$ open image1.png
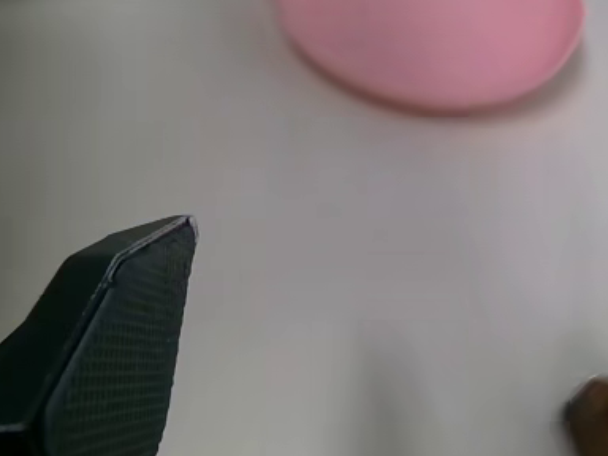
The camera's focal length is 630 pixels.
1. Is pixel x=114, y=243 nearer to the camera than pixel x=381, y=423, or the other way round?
pixel x=114, y=243
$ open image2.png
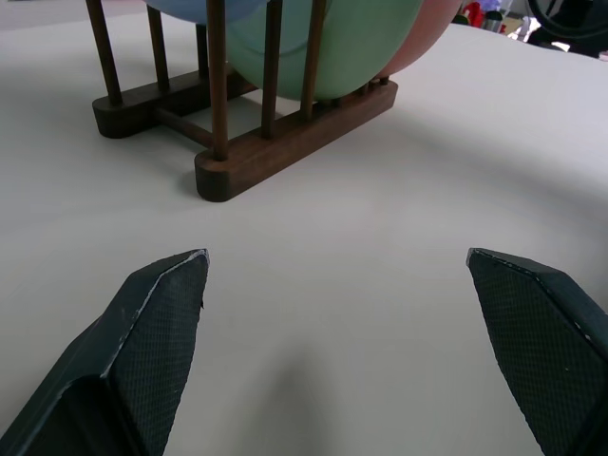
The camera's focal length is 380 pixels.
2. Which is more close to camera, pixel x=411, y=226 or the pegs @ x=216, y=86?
the pegs @ x=216, y=86
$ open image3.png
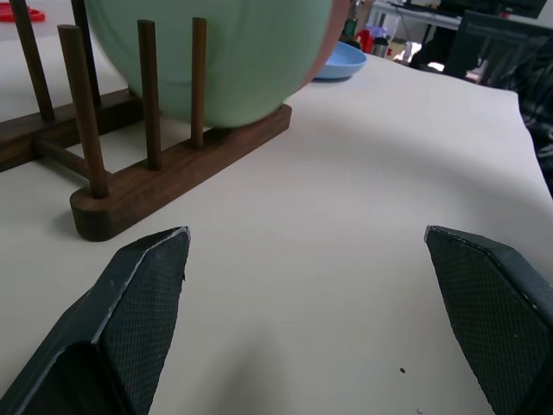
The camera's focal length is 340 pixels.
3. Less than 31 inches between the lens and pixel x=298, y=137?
yes
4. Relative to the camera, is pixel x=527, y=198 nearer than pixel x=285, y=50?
no
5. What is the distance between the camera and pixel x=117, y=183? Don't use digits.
seven inches
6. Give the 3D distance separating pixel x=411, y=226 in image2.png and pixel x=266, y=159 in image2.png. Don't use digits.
four inches
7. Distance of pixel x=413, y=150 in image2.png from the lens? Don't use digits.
eleven inches
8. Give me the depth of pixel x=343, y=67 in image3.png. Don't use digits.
nineteen inches
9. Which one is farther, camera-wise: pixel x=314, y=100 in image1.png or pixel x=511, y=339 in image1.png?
pixel x=314, y=100 in image1.png
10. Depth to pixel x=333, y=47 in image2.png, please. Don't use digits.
nine inches
